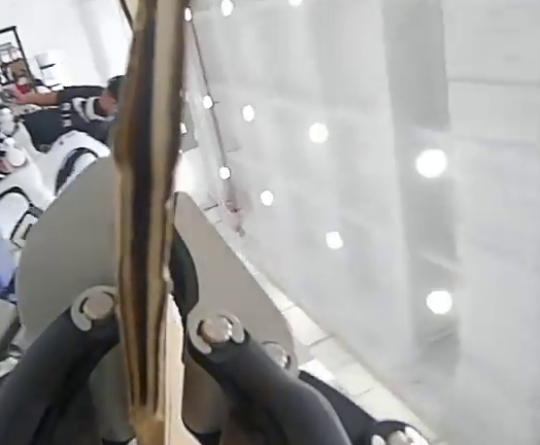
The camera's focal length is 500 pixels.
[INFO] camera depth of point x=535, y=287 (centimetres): 546.7
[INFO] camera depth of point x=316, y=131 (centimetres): 720.8
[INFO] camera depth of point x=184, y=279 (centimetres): 10.4
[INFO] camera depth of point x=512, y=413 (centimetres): 615.9
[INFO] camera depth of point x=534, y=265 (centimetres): 538.8
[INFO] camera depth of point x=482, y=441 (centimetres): 664.0
